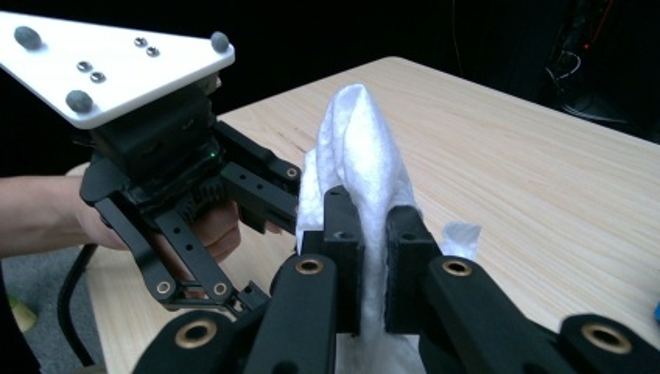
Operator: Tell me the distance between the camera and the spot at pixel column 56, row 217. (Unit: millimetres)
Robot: 218
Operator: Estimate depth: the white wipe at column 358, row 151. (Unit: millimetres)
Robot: 94
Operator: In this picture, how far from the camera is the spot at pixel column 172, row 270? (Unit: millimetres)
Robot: 151
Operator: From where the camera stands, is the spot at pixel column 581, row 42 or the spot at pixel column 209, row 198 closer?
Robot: spot at pixel column 209, row 198
